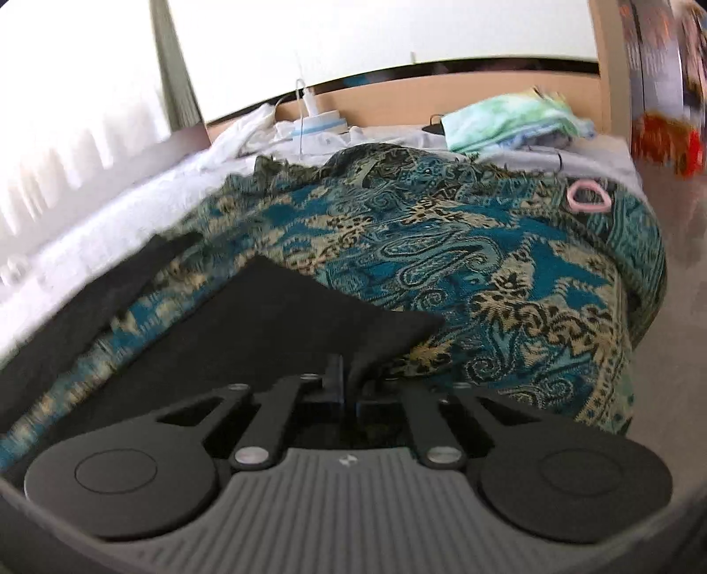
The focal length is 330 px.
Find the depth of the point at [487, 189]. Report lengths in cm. ~28.7 cm
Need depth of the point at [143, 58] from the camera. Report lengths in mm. ~1075 mm
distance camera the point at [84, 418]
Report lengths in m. ~0.176 m
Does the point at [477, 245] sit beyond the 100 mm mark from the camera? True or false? true
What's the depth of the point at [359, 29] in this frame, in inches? ~23.4 in
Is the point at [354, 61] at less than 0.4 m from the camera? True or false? false
